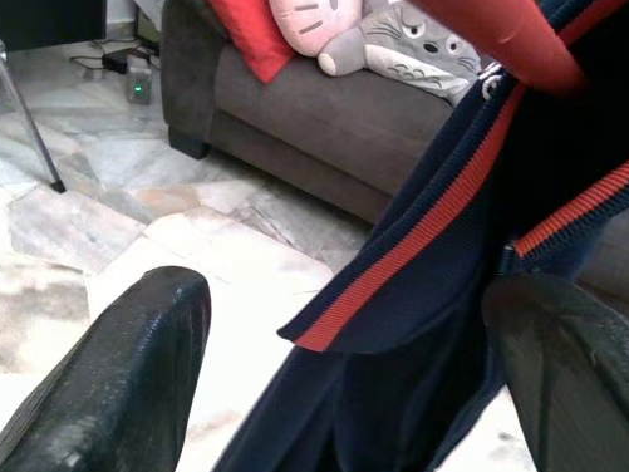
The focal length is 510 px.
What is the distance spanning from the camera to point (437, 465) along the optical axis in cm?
18.4

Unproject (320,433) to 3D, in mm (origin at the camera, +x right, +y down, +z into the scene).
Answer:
(2, 65, 164)

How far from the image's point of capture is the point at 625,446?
0.059 meters

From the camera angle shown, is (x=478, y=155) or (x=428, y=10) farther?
(x=478, y=155)

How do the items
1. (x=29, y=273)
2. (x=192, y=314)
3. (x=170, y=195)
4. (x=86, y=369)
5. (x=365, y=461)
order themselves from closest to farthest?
1. (x=86, y=369)
2. (x=192, y=314)
3. (x=365, y=461)
4. (x=29, y=273)
5. (x=170, y=195)

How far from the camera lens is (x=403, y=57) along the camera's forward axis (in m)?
1.379

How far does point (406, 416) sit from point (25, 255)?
109.0cm

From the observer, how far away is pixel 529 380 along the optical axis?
0.081 metres

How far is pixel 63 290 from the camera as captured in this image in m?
1.009

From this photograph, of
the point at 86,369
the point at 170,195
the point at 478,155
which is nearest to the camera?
the point at 86,369

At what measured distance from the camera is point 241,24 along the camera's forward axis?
4.248 ft

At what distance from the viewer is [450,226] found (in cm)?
11.6

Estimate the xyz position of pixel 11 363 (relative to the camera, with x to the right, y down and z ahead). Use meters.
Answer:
(-0.522, 0.220, 0.860)

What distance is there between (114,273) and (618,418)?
1129 mm

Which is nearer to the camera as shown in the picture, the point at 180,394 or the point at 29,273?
the point at 180,394

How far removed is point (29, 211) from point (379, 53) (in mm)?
965

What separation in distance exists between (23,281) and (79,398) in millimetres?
1092

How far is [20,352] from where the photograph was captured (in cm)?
88.0

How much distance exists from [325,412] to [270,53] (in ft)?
4.211

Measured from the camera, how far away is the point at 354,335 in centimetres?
13.4

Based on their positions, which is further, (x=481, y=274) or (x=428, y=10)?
(x=481, y=274)

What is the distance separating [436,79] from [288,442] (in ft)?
4.426

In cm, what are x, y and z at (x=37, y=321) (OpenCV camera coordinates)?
(-51.9, 16.1, 93.6)
